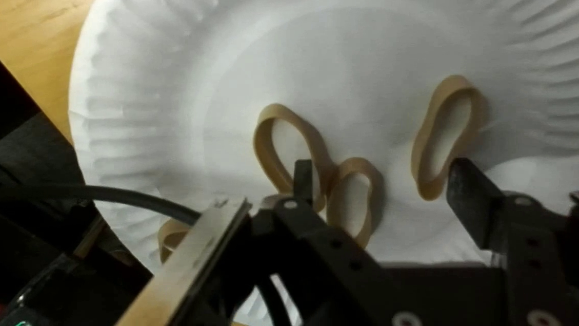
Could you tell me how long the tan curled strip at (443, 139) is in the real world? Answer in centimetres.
Around 5.2 cm
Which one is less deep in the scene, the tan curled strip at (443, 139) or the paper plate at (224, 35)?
The paper plate
